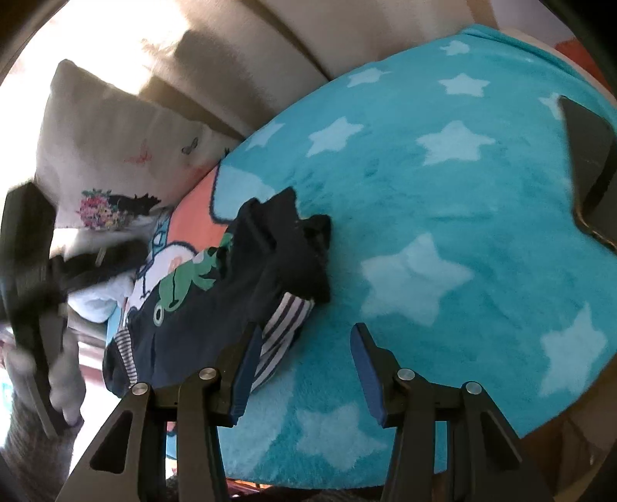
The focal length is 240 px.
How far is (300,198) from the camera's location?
19.9cm

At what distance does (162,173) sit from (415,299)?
35.8 centimetres

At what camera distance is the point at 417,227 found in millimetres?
130

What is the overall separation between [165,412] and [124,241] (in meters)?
0.455

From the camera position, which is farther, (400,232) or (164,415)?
(400,232)

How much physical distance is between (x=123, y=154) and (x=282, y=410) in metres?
0.344

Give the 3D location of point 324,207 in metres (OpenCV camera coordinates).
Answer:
(0.015, -0.044, 0.180)

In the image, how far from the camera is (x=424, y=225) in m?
0.128

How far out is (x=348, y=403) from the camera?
11.7 centimetres

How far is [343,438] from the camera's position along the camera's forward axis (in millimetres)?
109

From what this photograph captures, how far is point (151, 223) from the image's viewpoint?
0.388 m

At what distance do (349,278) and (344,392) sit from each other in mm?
69

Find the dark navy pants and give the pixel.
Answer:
(216, 309)

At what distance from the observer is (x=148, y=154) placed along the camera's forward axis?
24.7 centimetres

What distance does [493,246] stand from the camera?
0.098 m

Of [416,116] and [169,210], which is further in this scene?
[169,210]

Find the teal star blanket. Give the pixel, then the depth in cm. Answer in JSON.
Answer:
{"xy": [444, 216], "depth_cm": 12.1}

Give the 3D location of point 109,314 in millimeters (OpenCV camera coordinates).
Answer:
(-541, 136, 477)

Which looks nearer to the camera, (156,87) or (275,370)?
(275,370)
